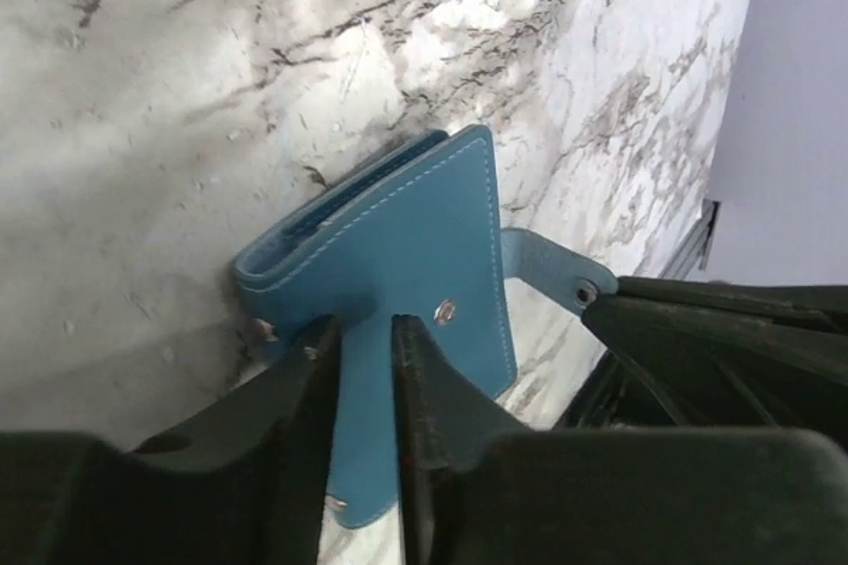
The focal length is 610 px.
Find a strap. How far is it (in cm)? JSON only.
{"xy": [565, 275], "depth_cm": 18.7}
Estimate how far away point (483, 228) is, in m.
0.18
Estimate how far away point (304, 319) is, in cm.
13.9
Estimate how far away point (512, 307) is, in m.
0.28
